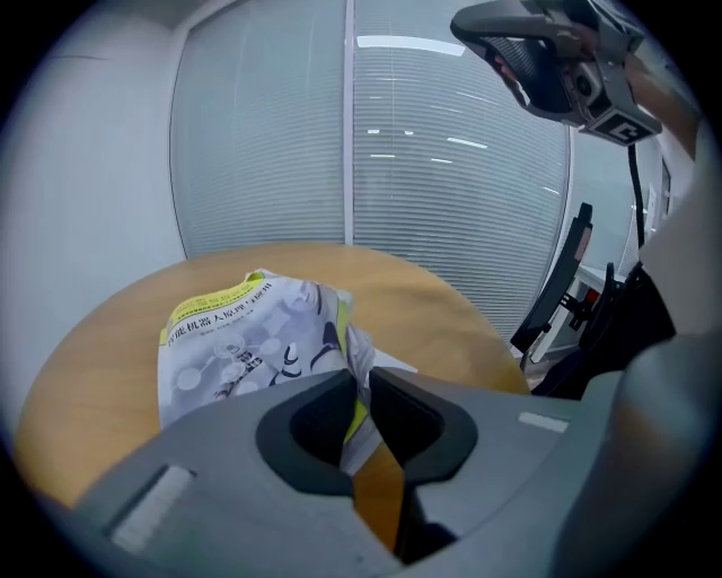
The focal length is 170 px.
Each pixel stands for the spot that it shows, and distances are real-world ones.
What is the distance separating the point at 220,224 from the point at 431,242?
3.390 ft

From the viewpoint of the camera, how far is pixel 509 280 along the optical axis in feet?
2.293

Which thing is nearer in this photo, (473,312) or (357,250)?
(473,312)

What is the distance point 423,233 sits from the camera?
66.0cm

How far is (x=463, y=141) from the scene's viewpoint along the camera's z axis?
19.02 inches

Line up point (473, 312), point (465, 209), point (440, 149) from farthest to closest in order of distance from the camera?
point (465, 209), point (440, 149), point (473, 312)

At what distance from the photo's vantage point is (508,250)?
2.098 feet

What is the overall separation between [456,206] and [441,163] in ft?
0.588

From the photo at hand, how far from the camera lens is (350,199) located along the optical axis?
618mm

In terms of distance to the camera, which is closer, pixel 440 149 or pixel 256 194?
pixel 440 149

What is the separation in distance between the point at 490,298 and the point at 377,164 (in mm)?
818

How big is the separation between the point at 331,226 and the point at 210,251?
743 millimetres

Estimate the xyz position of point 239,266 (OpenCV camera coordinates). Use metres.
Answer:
(-0.341, -0.058, 0.423)

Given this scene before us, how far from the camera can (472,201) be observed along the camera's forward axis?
22.84 inches

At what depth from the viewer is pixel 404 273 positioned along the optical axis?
0.390 meters

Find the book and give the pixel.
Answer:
(237, 339)

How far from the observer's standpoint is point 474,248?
0.659 m

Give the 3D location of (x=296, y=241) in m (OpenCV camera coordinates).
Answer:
(-0.290, -0.210, 0.729)
